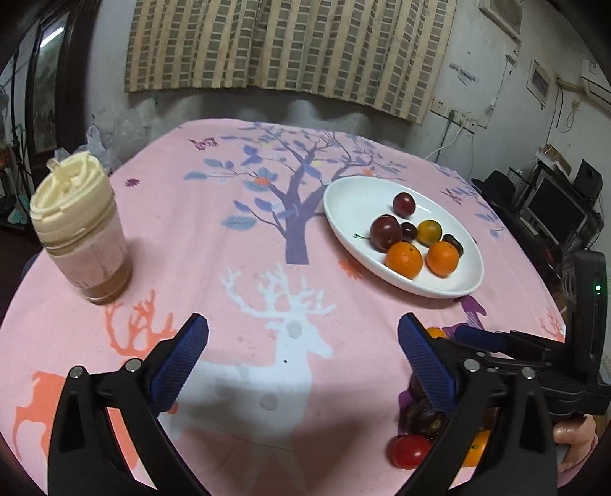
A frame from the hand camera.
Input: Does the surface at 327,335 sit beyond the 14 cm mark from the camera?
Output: yes
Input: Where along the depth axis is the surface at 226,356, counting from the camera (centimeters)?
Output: 16 cm
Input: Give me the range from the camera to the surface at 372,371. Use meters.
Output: 0.17 m
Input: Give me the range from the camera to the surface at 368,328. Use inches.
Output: 8 in
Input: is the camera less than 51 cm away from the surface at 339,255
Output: yes
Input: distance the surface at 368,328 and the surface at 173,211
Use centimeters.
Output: 27 cm
